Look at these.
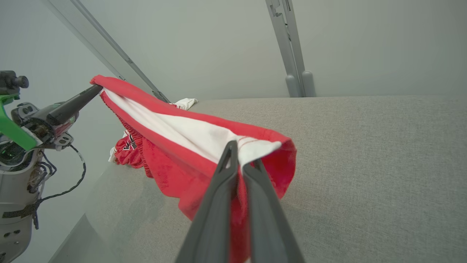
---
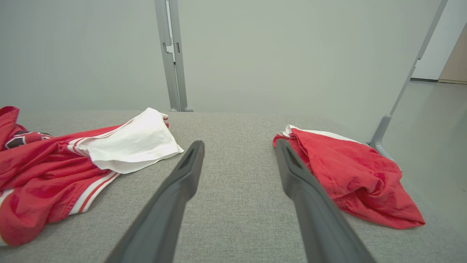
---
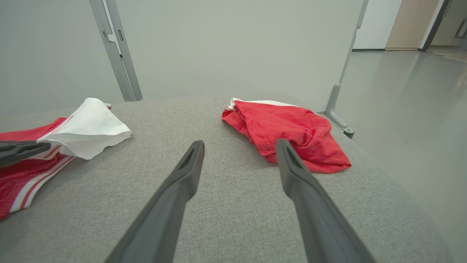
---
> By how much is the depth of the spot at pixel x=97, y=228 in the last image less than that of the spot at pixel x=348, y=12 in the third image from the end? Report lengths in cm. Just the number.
30.4
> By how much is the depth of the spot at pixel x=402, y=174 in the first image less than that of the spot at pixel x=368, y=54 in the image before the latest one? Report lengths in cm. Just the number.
44.9
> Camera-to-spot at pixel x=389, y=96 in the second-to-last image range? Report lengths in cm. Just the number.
78.9
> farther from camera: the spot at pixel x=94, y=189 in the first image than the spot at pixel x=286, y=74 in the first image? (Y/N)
N
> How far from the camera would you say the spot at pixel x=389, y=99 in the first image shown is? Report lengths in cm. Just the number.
35.1
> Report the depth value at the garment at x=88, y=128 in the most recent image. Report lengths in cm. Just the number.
26.4
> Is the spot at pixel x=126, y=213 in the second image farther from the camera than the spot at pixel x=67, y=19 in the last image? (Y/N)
N
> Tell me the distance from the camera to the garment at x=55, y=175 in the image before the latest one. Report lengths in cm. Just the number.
21.8
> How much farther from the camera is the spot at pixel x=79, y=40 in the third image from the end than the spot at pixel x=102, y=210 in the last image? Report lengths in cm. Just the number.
73.5
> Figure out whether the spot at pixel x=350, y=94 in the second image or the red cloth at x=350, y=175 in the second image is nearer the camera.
red cloth at x=350, y=175 in the second image
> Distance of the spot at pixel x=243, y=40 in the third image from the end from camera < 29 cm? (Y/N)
N
